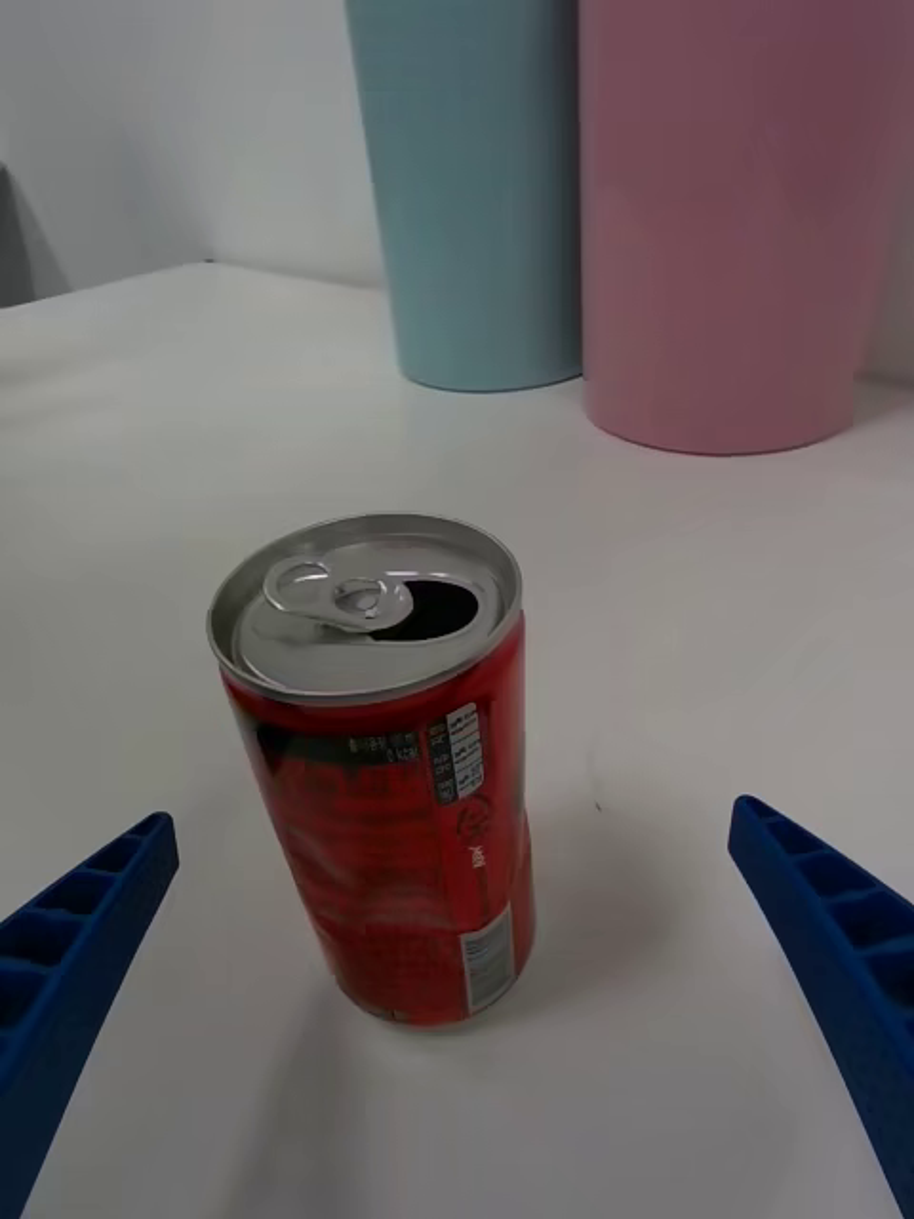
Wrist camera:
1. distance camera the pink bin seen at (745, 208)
About 316 mm.
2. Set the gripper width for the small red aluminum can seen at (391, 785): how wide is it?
About 47 mm.
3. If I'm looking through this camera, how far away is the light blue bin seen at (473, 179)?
About 411 mm.
